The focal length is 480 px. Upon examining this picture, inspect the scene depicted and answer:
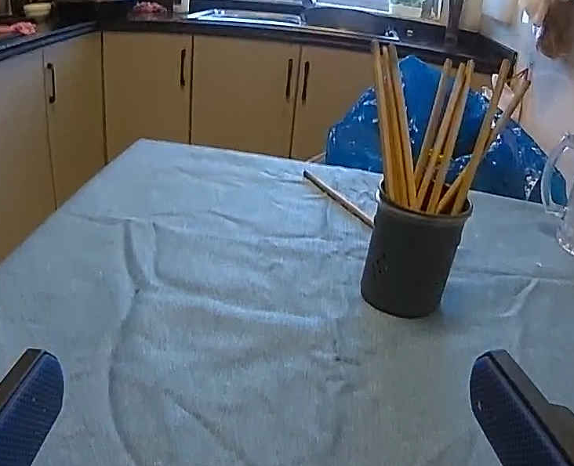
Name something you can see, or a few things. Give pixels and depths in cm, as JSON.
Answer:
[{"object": "grey holder", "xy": [412, 252], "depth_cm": 37.6}, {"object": "chopsticks", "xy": [428, 142], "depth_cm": 41.8}]

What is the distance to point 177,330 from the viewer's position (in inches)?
14.24

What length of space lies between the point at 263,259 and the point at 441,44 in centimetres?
150.7

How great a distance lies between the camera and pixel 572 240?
542mm

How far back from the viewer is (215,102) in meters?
1.621

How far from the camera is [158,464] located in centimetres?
25.8

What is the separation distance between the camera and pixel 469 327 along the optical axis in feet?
1.317

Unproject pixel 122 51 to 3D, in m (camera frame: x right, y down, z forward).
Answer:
(-0.585, -0.648, 1.569)

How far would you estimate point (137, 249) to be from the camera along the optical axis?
44.8 cm

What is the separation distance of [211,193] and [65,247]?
19.3 centimetres

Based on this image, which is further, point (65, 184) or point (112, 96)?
point (112, 96)

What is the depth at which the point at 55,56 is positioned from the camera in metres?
1.306

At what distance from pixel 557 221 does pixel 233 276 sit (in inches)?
18.62

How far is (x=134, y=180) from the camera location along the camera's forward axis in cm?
56.9

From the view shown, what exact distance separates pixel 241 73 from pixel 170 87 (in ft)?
0.880

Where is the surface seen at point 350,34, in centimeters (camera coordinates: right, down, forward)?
(21.5, -65.0, 148.6)

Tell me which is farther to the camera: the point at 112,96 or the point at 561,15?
the point at 112,96
